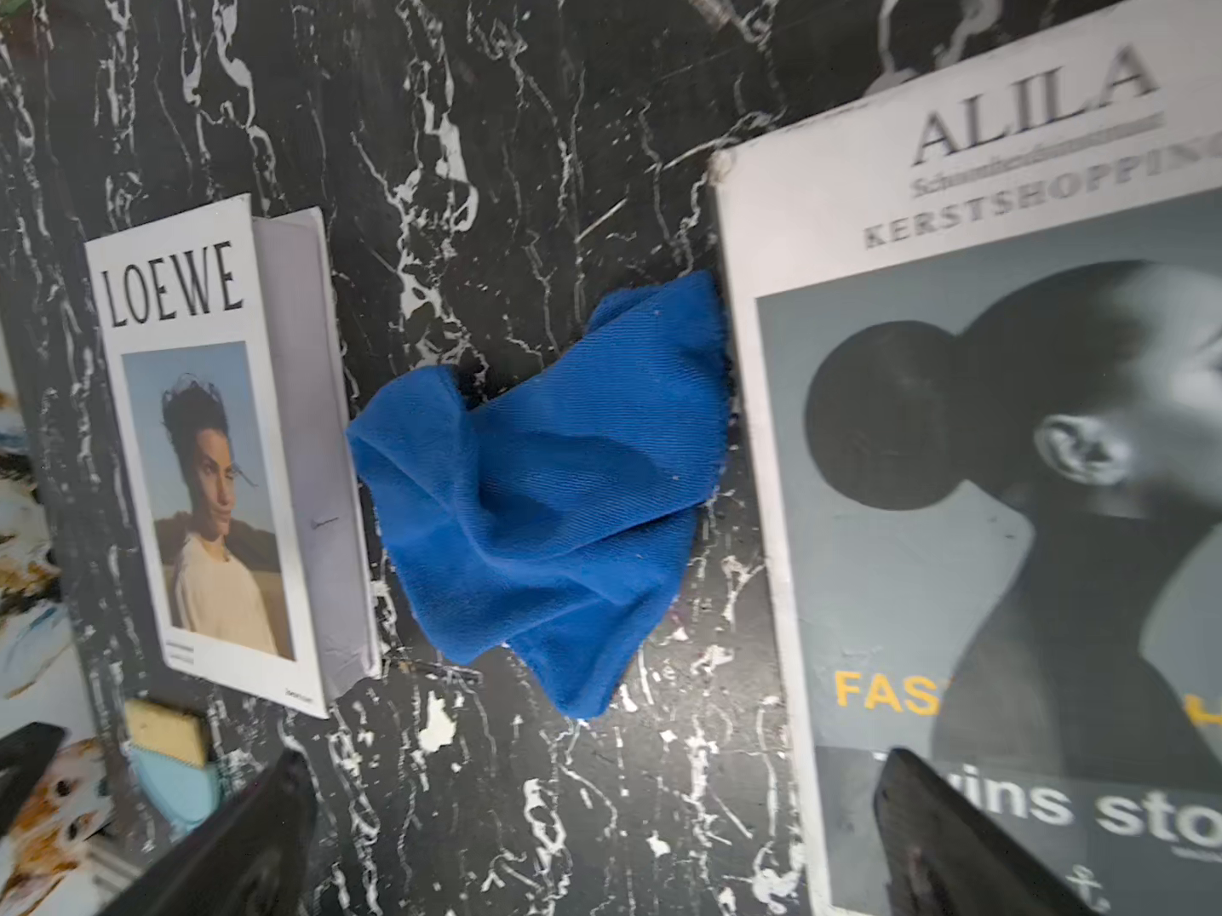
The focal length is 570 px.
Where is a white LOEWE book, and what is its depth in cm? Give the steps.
Pixel: (210, 283)
Endpoints: (199, 208), (278, 701)
Size in the image = √((278 - 199)² + (701 - 208)²) = 499 px
Real size ≈ 26.6 cm
Depth = focal length · real size / size in the image = 570 · 26.6 / 499 = 30.4 cm
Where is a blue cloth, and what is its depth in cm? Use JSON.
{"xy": [540, 495], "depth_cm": 24.1}
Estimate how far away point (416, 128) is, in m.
0.289
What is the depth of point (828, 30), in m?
0.205
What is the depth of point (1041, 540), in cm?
16.9
